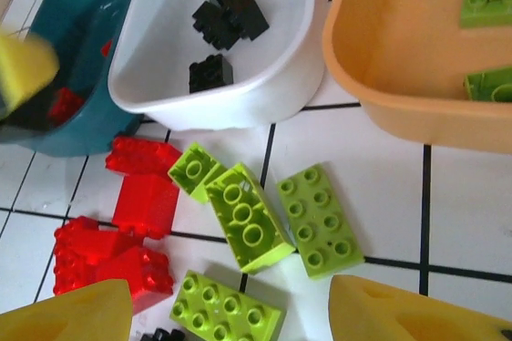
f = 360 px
how far in front of the tool tip is the loose red bricks near (124,247), along the approach
a. 245mm b. 140mm c. 80mm
b
In this image, how far are the gripper's fingertips from the loose green bricks near (244,215)?
a. 61mm b. 137mm c. 91mm
b
What is the lateral distance, with direction, from the gripper tips to the loose red bricks near (124,247)?
a. left: 73mm b. right: 73mm
a
